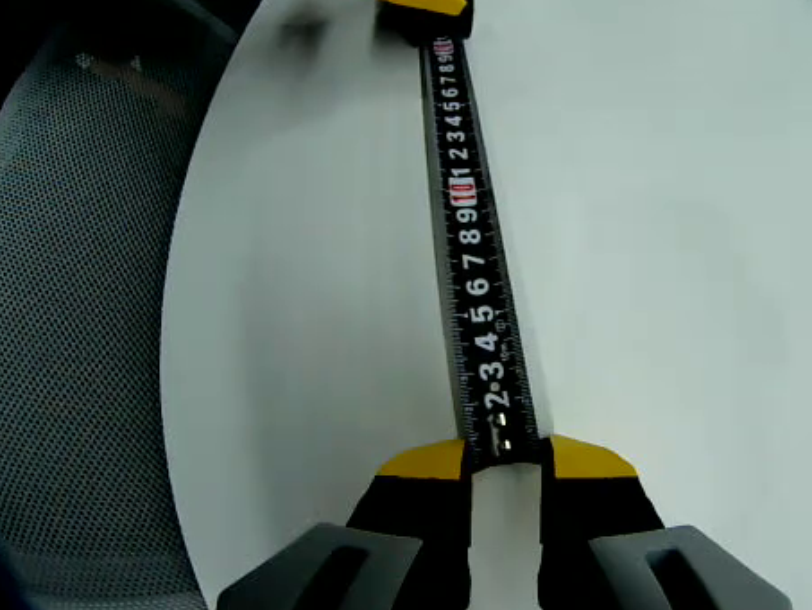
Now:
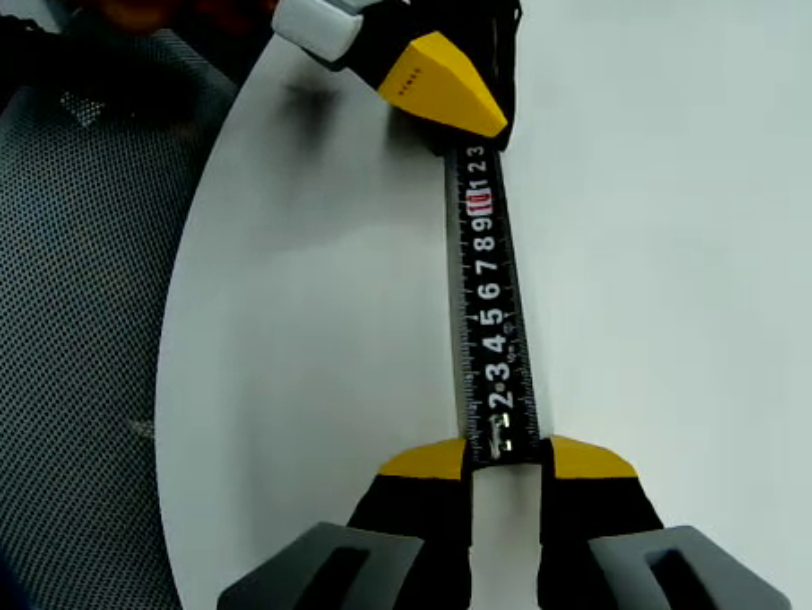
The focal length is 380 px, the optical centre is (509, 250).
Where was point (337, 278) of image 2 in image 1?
[329, 150]
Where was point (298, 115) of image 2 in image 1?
[295, 43]
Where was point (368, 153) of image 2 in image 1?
[357, 59]
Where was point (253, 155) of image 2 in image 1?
[257, 77]
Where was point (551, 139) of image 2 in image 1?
[512, 35]
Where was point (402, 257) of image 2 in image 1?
[385, 126]
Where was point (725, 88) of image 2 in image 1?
out of view
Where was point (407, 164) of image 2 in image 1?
[390, 62]
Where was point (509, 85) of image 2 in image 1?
out of view
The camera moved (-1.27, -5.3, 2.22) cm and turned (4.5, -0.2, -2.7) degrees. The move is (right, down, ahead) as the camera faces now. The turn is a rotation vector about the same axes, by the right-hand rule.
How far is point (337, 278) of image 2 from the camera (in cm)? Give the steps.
Same point in image 1: (329, 150)
Lens distortion: too large to triangulate
Estimated depth ≈ 15.2 cm
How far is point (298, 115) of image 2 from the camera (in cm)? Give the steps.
Same point in image 1: (295, 43)
Lens distortion: too large to triangulate
Estimated depth ≈ 19.8 cm
